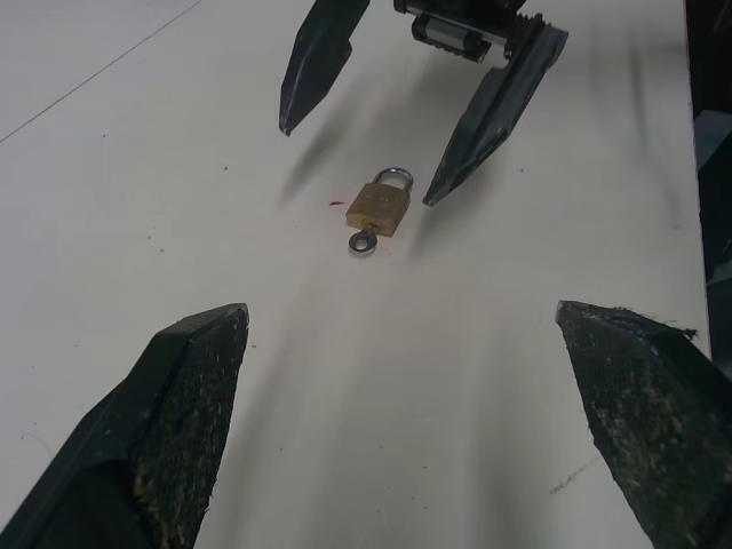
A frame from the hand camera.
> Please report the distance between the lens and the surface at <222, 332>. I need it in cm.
Roughly 8.8 centimetres
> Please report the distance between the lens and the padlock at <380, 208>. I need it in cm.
Roughly 20.9 centimetres
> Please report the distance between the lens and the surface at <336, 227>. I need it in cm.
Roughly 21.2 centimetres
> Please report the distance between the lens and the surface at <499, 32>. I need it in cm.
Roughly 18.5 centimetres
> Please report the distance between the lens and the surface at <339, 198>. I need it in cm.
Roughly 22.4 centimetres
